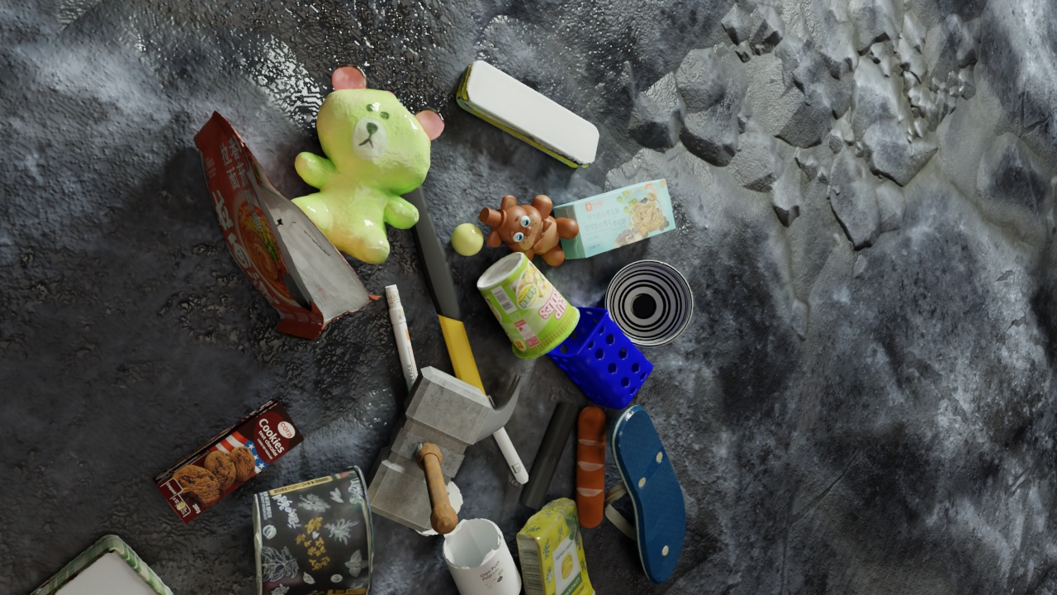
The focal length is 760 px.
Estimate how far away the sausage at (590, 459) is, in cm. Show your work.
Edges: (591, 405), (589, 528)
Real size ~ 16.8 cm
Size in the image = sqrt((591 - 589)**2 + (528 - 405)**2) = 123 px
Depth = focal length * real size / size in the image = 760 * 16.8 / 123 = 103.8 cm
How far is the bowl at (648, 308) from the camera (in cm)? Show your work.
Edges: (605, 303), (693, 303)
Real size ~ 12.4 cm
Size in the image = 693 - 605 = 88 px
Depth = focal length * real size / size in the image = 760 * 12.4 / 88 = 107.1 cm
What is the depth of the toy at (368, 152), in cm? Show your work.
Edges: (397, 98), (332, 243)
Real size ~ 17.6 cm
Size in the image = sqrt((397 - 332)**2 + (243 - 98)**2) = 159 px
Depth = focal length * real size / size in the image = 760 * 17.6 / 159 = 84.1 cm
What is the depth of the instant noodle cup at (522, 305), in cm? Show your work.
Edges: (487, 268), (561, 343)
Real size ~ 13.1 cm
Size in the image = sqrt((561 - 487)**2 + (343 - 268)**2) = 105 px
Depth = focal length * real size / size in the image = 760 * 13.1 / 105 = 94.8 cm
